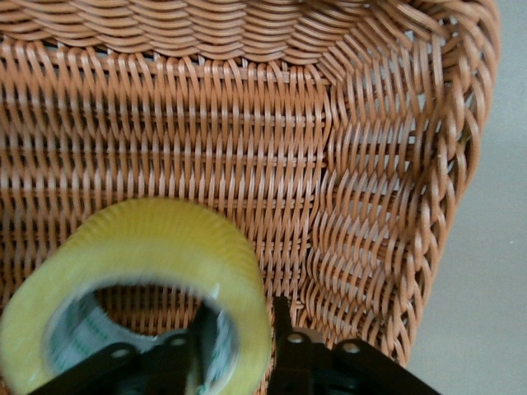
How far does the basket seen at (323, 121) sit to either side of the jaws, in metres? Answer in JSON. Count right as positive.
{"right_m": 0.041}
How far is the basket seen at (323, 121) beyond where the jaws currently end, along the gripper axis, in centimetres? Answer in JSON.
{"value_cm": 1.6}
